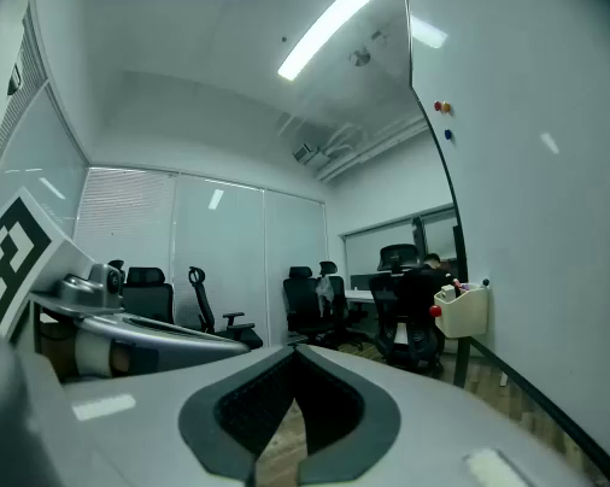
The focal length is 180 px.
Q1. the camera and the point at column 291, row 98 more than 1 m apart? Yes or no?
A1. Yes.

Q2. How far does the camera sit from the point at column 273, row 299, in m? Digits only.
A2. 2.40

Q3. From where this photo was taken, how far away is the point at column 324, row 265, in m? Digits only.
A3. 2.51

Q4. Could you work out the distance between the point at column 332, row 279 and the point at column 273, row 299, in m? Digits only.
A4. 0.86

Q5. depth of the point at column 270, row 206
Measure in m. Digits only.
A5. 2.64

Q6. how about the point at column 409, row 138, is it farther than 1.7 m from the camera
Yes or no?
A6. Yes.

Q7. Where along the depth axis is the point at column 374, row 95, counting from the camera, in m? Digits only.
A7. 2.11

